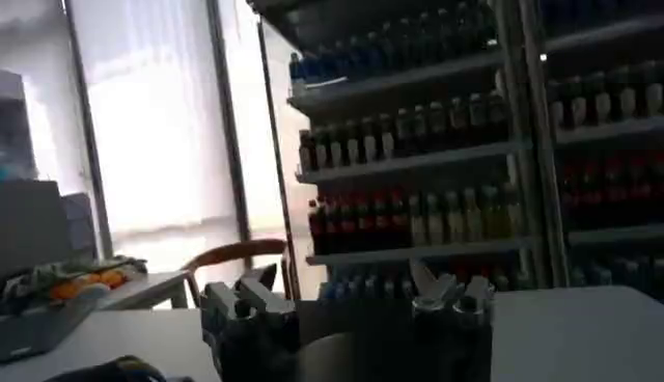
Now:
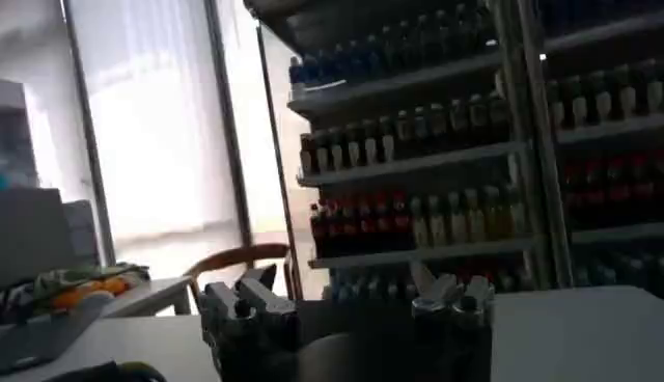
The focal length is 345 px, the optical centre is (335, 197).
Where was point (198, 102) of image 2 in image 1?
[198, 96]
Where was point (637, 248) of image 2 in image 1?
[633, 249]
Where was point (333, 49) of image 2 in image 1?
[333, 45]
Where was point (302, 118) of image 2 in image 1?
[302, 115]
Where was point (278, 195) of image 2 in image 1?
[277, 192]
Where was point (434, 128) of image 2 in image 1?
[433, 126]
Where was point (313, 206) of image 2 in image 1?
[312, 202]
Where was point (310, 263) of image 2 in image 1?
[308, 259]
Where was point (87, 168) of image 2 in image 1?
[86, 161]
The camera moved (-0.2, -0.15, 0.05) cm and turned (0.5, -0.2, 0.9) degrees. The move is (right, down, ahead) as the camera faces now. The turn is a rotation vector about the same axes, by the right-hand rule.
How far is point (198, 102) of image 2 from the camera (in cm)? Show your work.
Match in image 1: (198, 96)
Lens distortion: small
Corrected for the turn = (198, 96) rotated by (-0.5, 0.2, -0.9) degrees = (198, 102)
Shift in x = 198 - 198 = 0 px, too small to triangulate
Depth ≈ 233.6 cm
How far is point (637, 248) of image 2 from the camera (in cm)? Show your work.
Match in image 1: (633, 249)
Lens distortion: small
Corrected for the turn = (633, 249) rotated by (-0.5, 0.2, -0.9) degrees = (636, 248)
Shift in x = 636 - 637 = -1 px, too small to triangulate
Depth ≈ 129.0 cm
